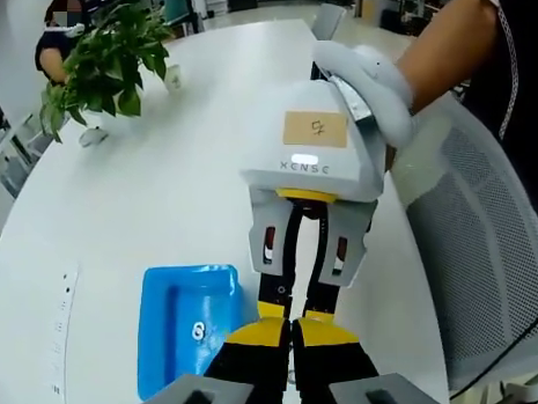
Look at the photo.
Q: Between the tan sticker and the blue container, which is at greater depth?
A: the blue container
Q: How much length does the tan sticker have in mm?
A: approx. 25 millimetres
